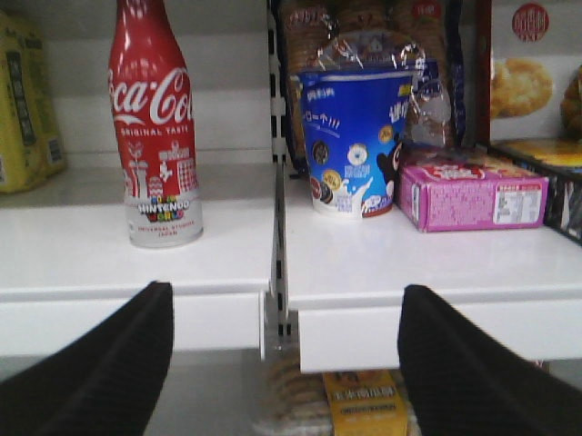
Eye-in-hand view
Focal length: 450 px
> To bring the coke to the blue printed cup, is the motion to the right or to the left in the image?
Right.
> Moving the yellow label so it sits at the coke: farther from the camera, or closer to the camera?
Closer.
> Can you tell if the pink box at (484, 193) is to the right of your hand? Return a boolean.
True
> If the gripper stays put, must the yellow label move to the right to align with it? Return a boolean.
False
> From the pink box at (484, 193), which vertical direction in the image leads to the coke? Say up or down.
Up.
